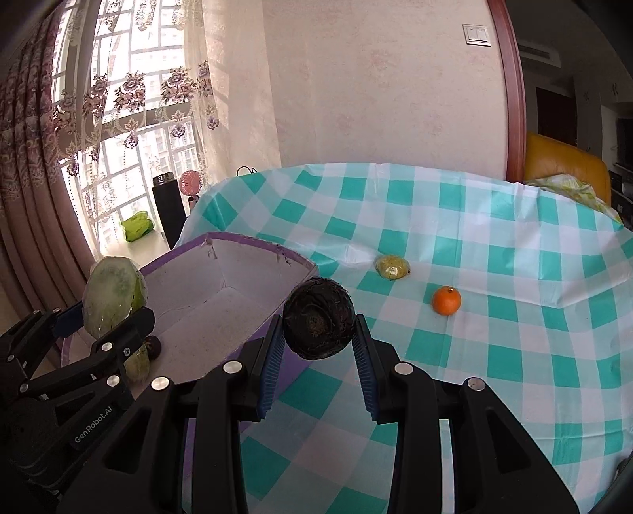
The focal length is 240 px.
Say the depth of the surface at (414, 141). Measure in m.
0.748 m

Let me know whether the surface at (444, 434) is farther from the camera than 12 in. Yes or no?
no

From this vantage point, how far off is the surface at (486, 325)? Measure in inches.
11.3 in

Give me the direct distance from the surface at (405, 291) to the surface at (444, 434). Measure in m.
0.250 m

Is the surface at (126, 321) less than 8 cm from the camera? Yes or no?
no

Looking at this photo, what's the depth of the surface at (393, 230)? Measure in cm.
48.0 cm

